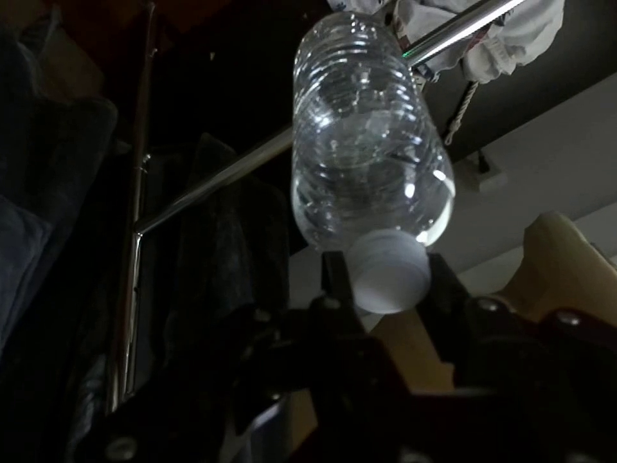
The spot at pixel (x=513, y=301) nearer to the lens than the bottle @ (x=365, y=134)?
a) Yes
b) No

b) No

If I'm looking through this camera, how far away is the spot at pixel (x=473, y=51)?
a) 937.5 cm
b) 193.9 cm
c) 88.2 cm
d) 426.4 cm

c) 88.2 cm

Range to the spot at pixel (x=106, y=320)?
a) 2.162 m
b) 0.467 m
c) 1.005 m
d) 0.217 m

b) 0.467 m

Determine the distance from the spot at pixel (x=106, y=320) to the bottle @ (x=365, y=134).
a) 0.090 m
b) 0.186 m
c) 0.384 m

c) 0.384 m

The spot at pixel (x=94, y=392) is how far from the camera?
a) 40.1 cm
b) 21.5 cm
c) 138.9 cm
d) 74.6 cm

a) 40.1 cm

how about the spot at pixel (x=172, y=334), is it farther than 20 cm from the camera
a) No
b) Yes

b) Yes

